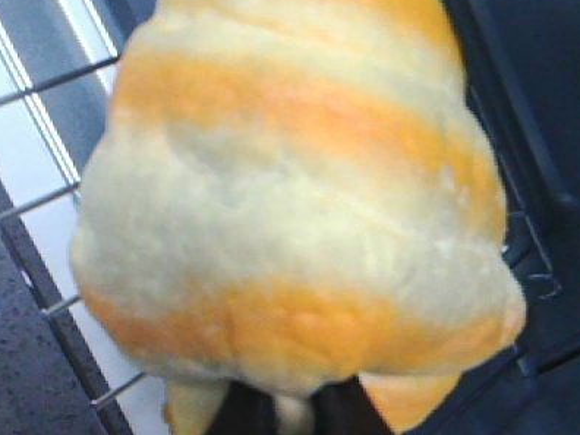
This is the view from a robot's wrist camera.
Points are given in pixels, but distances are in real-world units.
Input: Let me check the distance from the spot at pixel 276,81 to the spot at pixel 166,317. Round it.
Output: That's roughly 4 centimeters.
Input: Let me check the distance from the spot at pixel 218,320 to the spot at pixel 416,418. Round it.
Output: That's roughly 4 centimeters.
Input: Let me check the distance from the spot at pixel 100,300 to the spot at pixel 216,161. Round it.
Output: That's roughly 3 centimeters.
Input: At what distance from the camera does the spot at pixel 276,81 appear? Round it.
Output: Looks like 10 centimeters.
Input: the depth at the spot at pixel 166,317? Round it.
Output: 11 centimeters.
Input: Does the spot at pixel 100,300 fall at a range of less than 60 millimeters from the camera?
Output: No.
